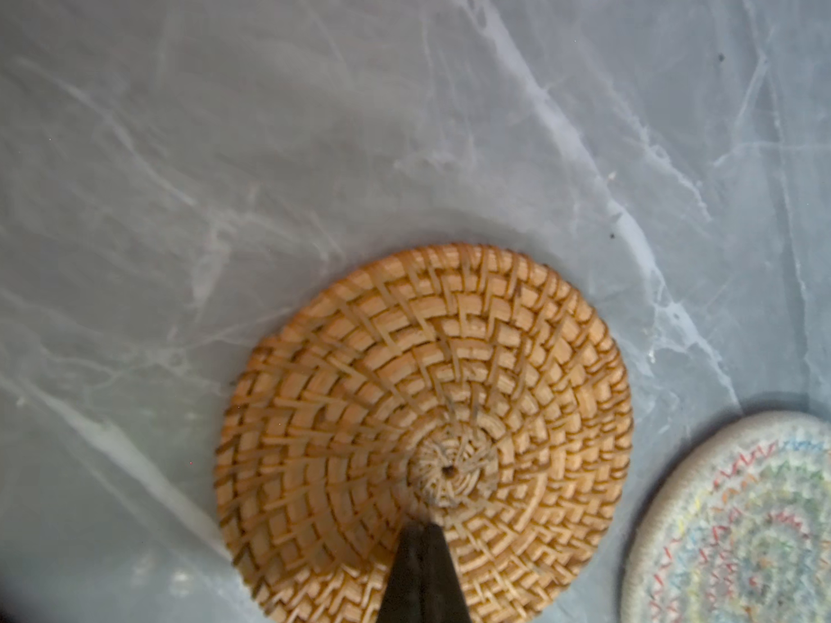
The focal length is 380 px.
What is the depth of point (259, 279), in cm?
8.2
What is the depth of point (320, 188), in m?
0.082
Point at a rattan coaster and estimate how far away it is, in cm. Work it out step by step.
Pixel: (434, 397)
Edges: (216, 478), (631, 422)
Apparent span = sqrt((631 - 216)**2 + (478 - 422)**2) = 419 px
True span ~ 10.6 cm
Depth = focal length * true span / apparent span = 380 * 10.6 / 419 = 9.6 cm
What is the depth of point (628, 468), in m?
0.109
